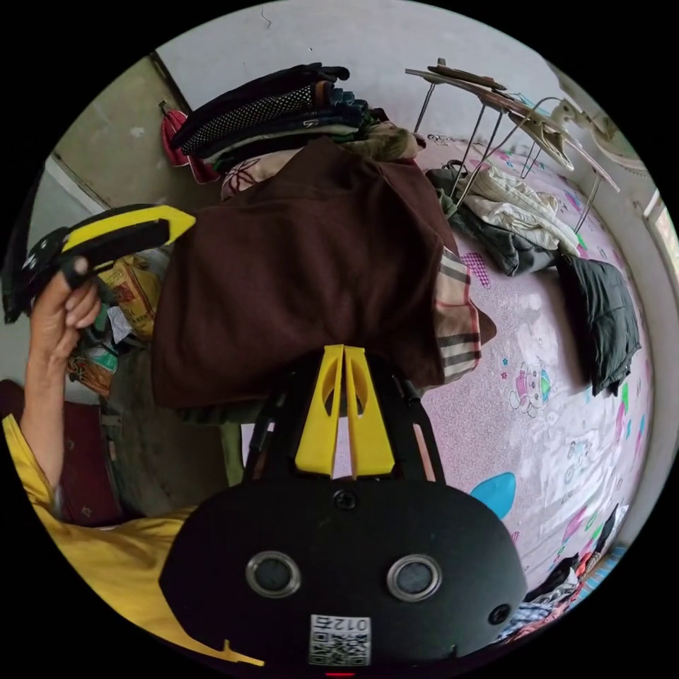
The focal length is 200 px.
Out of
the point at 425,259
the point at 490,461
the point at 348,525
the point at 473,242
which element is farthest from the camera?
the point at 473,242

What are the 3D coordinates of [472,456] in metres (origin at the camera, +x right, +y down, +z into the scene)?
(0.226, 0.189, 0.270)

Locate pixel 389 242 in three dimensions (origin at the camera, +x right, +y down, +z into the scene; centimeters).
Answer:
(3.9, -8.6, 14.9)

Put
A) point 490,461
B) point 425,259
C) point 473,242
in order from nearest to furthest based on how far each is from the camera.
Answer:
point 425,259 → point 490,461 → point 473,242

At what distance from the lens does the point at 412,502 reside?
0.043 meters

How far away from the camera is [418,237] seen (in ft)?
0.457

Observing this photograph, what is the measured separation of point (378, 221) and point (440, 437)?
0.317 m

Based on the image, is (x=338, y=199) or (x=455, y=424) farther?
(x=455, y=424)

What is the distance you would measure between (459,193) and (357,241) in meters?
0.398

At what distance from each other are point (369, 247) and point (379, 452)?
0.481ft

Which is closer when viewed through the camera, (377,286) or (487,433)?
(377,286)

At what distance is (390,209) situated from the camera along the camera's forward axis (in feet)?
0.482

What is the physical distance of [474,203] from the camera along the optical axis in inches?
12.25

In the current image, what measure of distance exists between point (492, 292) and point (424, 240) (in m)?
0.309

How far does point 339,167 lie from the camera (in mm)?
152

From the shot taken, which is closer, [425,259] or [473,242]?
[425,259]

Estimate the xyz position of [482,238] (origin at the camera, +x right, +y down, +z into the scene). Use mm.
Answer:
(304, -233, 327)

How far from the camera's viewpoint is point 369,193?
0.149 metres

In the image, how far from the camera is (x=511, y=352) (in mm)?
299

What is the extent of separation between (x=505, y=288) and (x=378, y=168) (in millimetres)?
364

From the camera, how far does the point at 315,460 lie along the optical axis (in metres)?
0.060

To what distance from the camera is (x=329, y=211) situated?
0.493 feet

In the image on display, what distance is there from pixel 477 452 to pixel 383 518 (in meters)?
0.350
